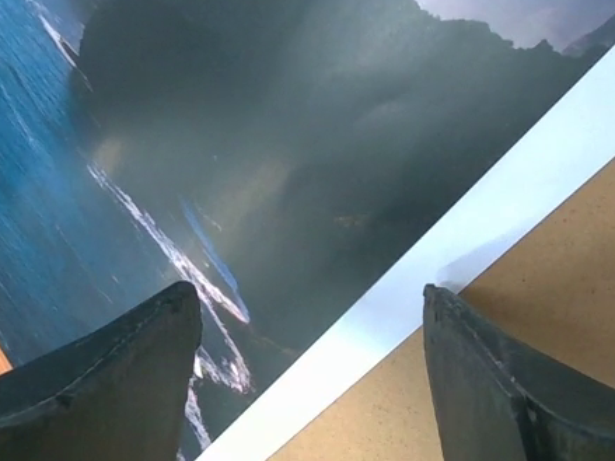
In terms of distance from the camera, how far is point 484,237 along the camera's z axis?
13.8cm

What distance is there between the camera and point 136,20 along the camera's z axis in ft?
0.613

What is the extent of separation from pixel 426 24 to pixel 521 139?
3.3 cm

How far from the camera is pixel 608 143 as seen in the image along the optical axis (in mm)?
117

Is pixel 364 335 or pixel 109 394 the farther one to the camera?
pixel 364 335

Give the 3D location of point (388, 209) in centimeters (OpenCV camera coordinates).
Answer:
(2.1, -0.5, 15.2)

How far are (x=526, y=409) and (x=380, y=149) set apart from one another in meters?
0.087

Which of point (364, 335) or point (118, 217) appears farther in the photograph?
point (118, 217)

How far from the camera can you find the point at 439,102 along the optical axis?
0.136 meters

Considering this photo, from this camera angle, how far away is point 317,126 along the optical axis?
15.8 centimetres

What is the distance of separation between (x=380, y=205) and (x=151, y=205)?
89 millimetres

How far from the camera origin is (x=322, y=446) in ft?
0.619

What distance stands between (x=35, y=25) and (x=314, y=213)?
13.1cm

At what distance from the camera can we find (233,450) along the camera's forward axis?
216 mm

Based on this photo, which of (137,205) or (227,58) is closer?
(227,58)

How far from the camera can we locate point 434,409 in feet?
0.506

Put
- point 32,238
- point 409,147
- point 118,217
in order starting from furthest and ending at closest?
point 32,238, point 118,217, point 409,147

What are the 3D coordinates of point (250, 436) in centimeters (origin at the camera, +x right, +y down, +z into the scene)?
(-1.9, 7.1, 20.9)

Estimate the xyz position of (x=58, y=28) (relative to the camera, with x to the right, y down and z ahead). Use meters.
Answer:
(-0.086, -0.070, 0.210)

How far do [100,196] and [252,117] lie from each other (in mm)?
83

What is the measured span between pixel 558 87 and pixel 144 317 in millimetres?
95

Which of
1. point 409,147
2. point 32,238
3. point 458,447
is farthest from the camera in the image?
point 32,238

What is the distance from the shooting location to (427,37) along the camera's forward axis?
0.133 meters
